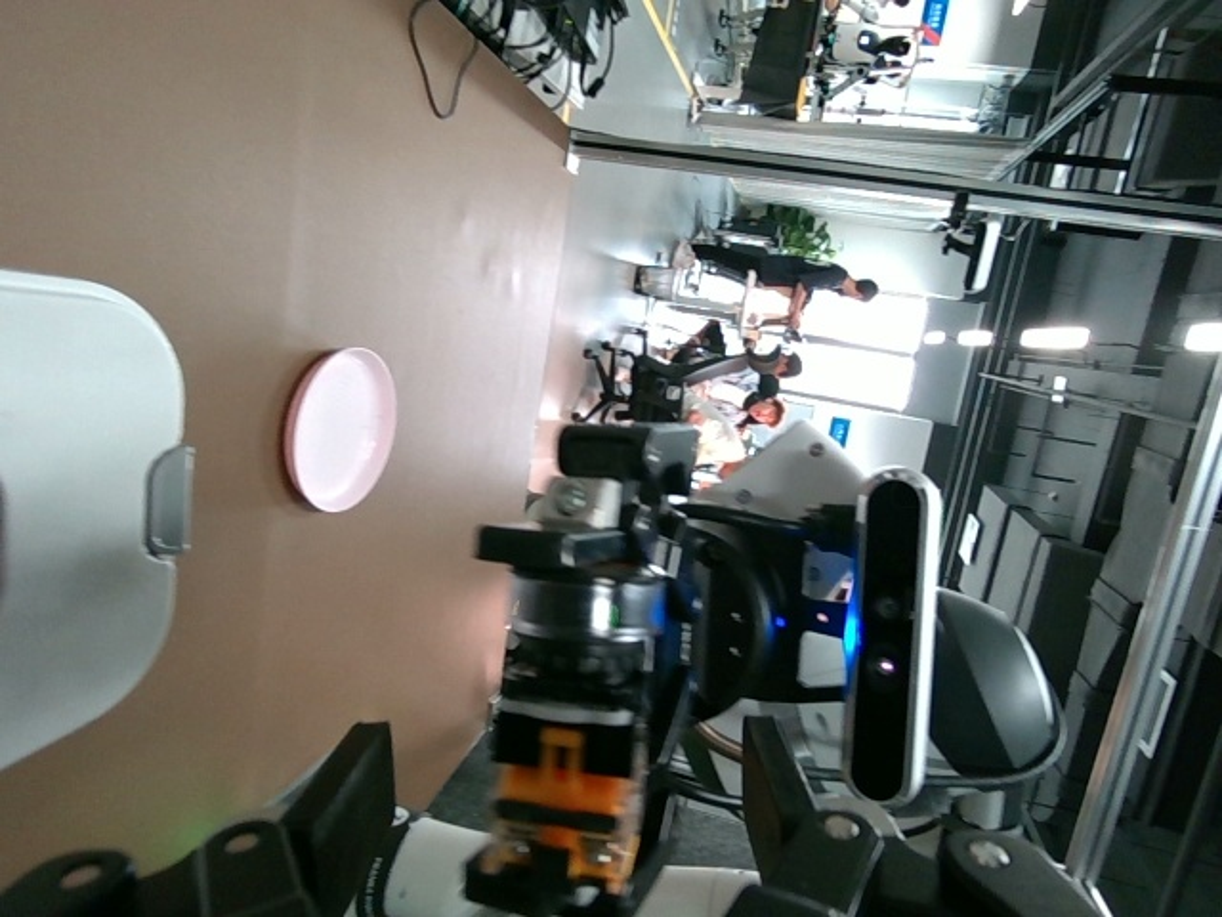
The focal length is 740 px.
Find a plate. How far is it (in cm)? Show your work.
Location: (340, 409)
Edge pixels: (340, 350), (340, 511)
Span in pixels = 511 − 350 = 161 px
Physical span ≈ 18.5 cm
Distance = focal length × physical span / span in pixels = 740 × 18.5 / 161 = 85.0 cm
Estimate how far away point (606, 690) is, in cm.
20.4
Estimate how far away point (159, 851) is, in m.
0.687
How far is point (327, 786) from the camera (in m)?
0.126
